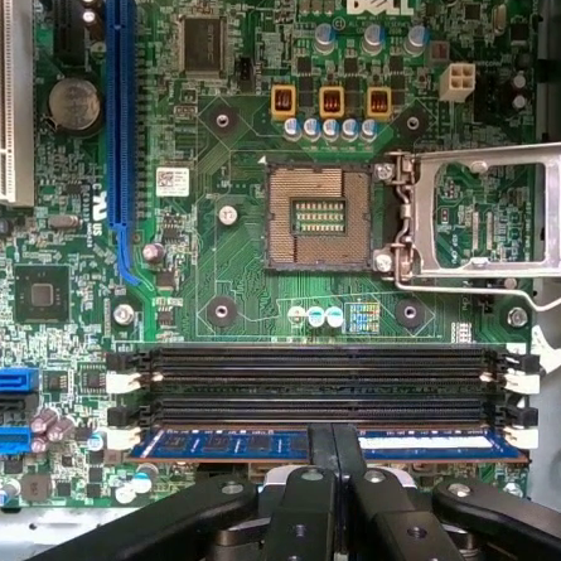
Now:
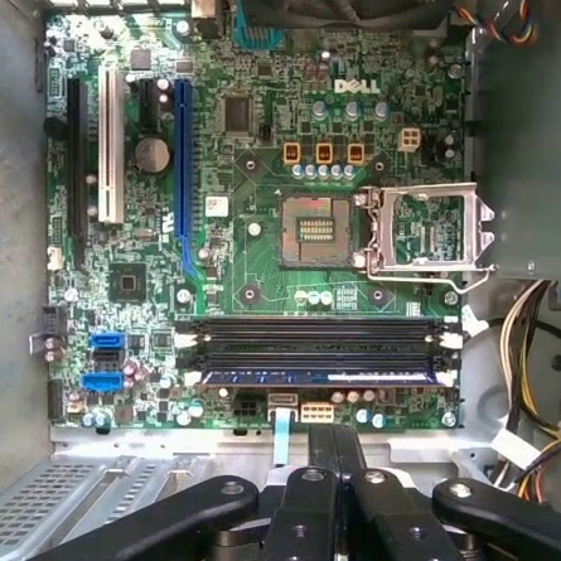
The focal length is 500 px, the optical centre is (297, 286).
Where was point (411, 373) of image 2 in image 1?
[465, 434]
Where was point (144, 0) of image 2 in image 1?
out of view
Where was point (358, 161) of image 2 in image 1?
[383, 115]
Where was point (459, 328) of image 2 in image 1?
[535, 363]
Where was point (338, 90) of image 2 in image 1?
[352, 10]
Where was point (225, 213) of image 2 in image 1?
[184, 192]
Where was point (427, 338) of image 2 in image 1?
[484, 376]
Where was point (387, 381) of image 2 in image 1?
[431, 450]
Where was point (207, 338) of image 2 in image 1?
[157, 377]
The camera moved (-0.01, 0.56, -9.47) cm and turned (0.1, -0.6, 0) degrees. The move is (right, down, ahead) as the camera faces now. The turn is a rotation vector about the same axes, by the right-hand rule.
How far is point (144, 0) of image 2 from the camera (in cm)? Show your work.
Same point in image 1: out of view, so can't triangulate
Depth ≈ 27.9 cm
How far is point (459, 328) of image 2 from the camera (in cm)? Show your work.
Same point in image 1: (535, 363)
Lens distortion: small
Without the rotation = (535, 363) rotated by (-0.1, 0.6, 0) degrees = (542, 364)
Disparity in x = 542 - 459 = 83 px
Pixels from centre = 542 - 297 = 245 px
Depth = (focal length · move right - pixels from centre · move ahead) / disparity = (500 · (-0.01) - 245 · (-9.47)) / 83 = (-5 - (-2320.15)) / 83 = 2315.15 / 83 = 27.9 cm
